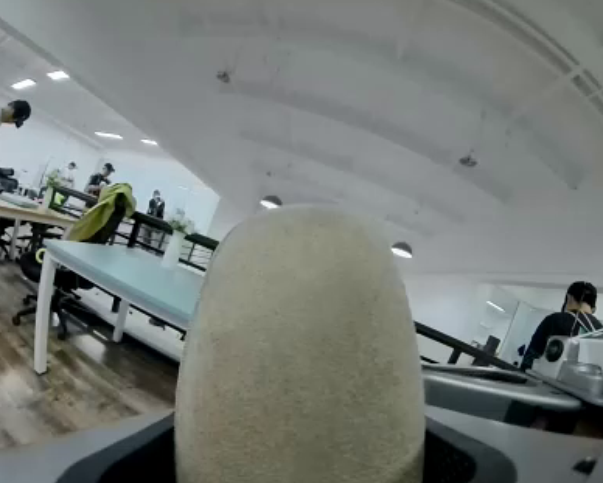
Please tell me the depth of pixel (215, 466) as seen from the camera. 0.054 meters
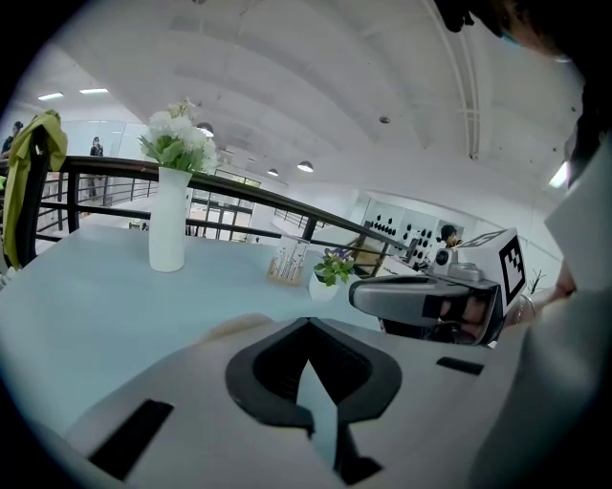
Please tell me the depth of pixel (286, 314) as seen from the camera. 0.313 meters
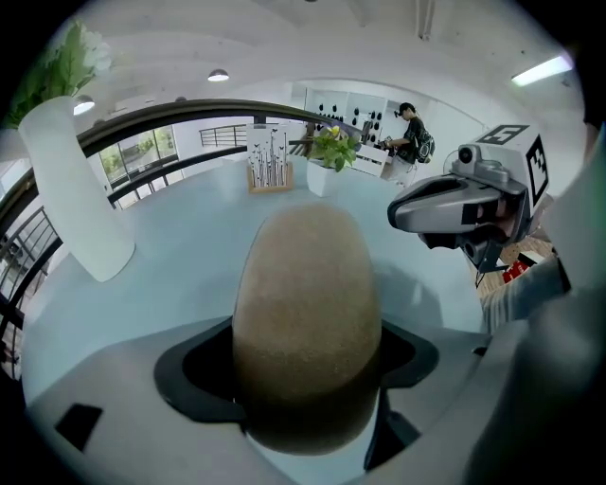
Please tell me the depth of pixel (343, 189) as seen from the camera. 0.367 meters
